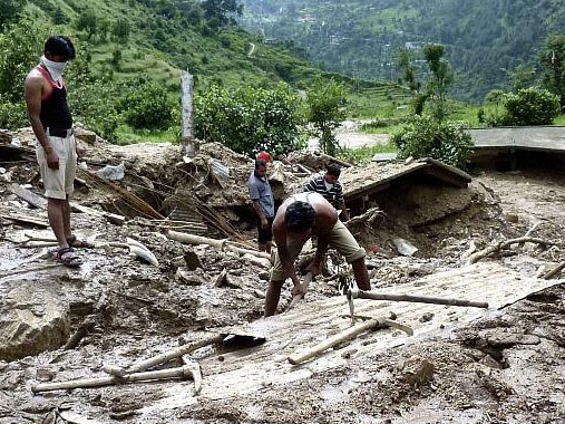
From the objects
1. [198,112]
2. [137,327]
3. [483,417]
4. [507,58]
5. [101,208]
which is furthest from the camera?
[507,58]

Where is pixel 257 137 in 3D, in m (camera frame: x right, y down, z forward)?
(-0.61, -1.84, 15.61)

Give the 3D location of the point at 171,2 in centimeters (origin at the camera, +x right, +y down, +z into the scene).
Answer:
(-1217, -2282, 6789)

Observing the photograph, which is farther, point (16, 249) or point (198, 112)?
point (198, 112)

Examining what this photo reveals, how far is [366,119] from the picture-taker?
4407cm

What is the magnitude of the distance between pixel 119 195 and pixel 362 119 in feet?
122

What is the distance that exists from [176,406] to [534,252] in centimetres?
692

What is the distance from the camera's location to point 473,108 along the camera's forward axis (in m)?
43.0

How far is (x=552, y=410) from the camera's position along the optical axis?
3.51 meters

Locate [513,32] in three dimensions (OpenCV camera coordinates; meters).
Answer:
(26.51, -20.62, 74.17)

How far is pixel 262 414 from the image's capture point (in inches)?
129

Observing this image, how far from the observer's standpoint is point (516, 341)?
4228 millimetres

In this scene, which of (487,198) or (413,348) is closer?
(413,348)

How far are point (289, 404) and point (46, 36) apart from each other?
2081cm

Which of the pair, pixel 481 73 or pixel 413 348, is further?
pixel 481 73

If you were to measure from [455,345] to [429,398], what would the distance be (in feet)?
2.21

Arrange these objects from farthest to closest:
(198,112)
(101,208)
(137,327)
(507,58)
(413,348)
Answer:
1. (507,58)
2. (198,112)
3. (101,208)
4. (137,327)
5. (413,348)

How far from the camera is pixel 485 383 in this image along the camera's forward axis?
373cm

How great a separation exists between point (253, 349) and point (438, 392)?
1.20 meters

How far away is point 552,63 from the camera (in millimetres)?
36039

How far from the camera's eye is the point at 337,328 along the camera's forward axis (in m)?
4.46

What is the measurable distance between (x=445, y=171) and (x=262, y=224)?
4795 mm

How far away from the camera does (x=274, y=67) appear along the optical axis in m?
66.6
